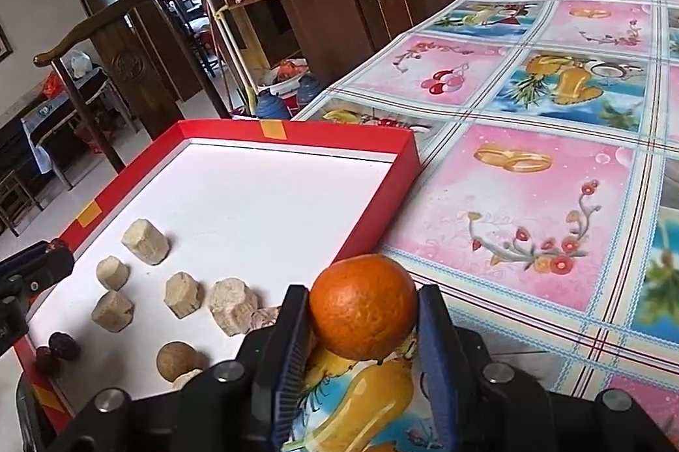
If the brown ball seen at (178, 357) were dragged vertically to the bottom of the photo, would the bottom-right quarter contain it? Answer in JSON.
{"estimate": "no"}
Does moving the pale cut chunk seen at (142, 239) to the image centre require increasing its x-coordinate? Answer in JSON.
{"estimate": "yes"}
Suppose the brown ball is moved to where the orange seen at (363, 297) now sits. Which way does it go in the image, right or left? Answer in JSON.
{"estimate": "right"}
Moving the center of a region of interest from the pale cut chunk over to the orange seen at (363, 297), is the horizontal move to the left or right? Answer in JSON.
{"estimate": "right"}
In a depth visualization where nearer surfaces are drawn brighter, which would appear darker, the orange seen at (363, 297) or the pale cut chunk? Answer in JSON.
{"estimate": "the pale cut chunk"}
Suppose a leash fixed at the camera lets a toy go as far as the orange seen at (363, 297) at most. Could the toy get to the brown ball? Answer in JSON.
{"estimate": "no"}
